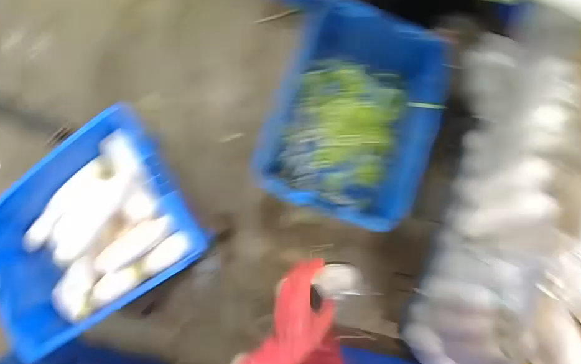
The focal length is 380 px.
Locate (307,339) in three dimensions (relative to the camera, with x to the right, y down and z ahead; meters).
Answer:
(0.026, 0.221, 0.508)

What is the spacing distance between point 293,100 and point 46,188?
0.785 m

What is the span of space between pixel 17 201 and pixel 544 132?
4.320ft

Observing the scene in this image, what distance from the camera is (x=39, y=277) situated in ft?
3.068

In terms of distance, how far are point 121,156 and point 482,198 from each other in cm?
90.2

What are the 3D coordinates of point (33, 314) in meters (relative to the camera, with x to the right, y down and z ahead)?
(-0.669, 0.338, 0.788)

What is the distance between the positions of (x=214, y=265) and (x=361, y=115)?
698 mm

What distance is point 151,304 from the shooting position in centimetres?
119.5

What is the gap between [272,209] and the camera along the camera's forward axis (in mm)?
1163

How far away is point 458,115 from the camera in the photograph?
41.73 inches

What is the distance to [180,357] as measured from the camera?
49.16 inches

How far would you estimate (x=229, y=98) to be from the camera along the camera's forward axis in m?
1.247

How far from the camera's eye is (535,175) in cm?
74.6

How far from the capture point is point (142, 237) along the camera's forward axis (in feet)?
2.814

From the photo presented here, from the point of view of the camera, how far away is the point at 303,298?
20.81 inches

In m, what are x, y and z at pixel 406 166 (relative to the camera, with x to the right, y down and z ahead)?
(0.339, -0.047, 1.084)

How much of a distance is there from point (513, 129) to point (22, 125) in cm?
179.2

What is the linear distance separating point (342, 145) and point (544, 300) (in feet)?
2.761
